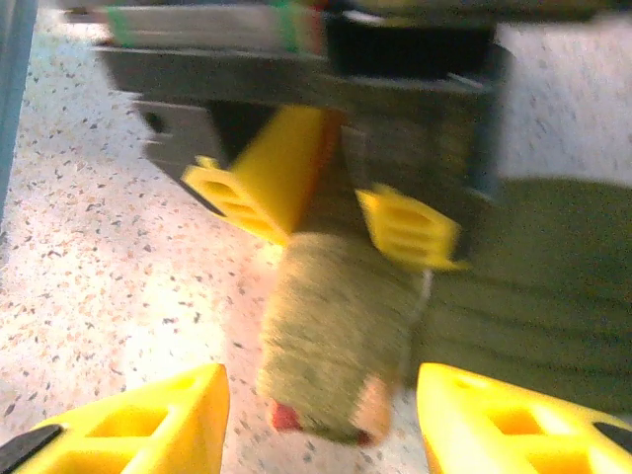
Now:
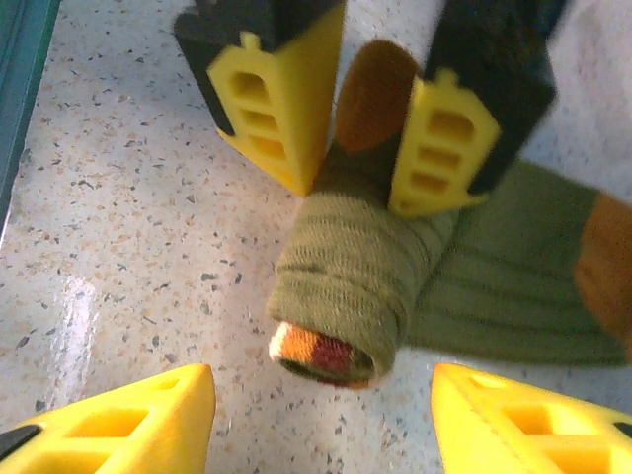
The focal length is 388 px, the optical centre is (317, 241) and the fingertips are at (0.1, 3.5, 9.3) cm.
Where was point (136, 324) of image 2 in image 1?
[106, 377]
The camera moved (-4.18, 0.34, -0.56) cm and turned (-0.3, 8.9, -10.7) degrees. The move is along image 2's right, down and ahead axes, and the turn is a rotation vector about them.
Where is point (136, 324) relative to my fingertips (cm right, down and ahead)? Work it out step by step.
In image 1: (106, 377)
Lens distortion: small
Without the rotation = (106, 377) rotated by (0.3, -8.9, 10.7) degrees = (-4, 338)
Parallax in x = -4 - 136 = -140 px
Pixels from centre = -4 - 317 = -321 px
Depth = (focal length * move right - pixels from centre * move ahead) / parallax = (388 * (-4.18) - (-321) * (-0.56)) / (-140) = (-1621.84 - 179.76) / (-140) = -1801.6 / (-140) = 12.9 cm
Right of the camera = (x - centre x) * depth / focal length = (136 - 317) * 12.9 / 388 = -6.0 cm
Down from the camera = (y - centre y) * depth / focal length = (324 - 241) * 12.9 / 388 = 2.8 cm
Offset = (right, down, depth) - fingertips = (-6.0, 2.8, 12.9) - (0.1, 3.5, 9.3) = (-6.1, -0.7, 3.6) cm
If I closed now, would that point be between the fingertips? no
